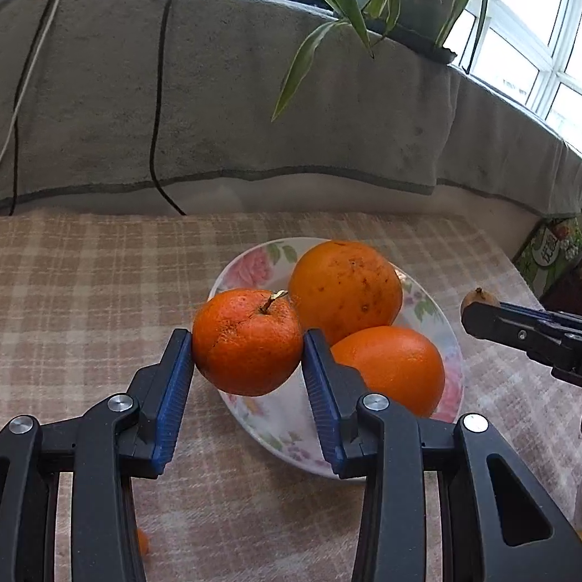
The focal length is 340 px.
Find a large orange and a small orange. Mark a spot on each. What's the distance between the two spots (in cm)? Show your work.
Large orange: at (398, 363), depth ≈ 14.7 cm
Small orange: at (247, 333), depth ≈ 10.7 cm
Gap across the image ≈ 7.8 cm
Depth gap = 14.7 - 10.7 = 4.0 cm
Total distance = sqrt(gap across the image^2 + depth gap^2) = sqrt(7.8^2 + 4.0^2) = 8.8 cm
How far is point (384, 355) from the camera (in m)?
0.150
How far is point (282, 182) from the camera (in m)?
0.342
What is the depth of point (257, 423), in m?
0.151
